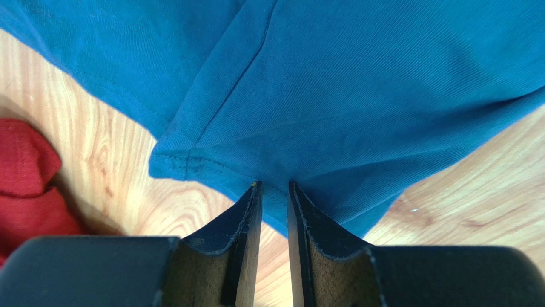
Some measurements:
- Of point (497, 242) and point (80, 233), which lies nearer to the camera?
- Point (497, 242).
- Looking at this photo, is point (157, 163) or point (332, 242) farther from where the picture was taken?
- Point (157, 163).
- Can you measure point (529, 241) to point (244, 77)?
- 0.152 meters.
- What depth does the camera see point (529, 241) at?
- 0.128 meters.
- Straight-line distance, point (497, 242) to point (397, 77)?
- 0.100 meters.
- What depth would a depth sensor at the camera report for point (397, 77)?
- 0.103 meters.
- Work out how far point (244, 77) is from the camera's viewpoint.
- 0.121 meters.
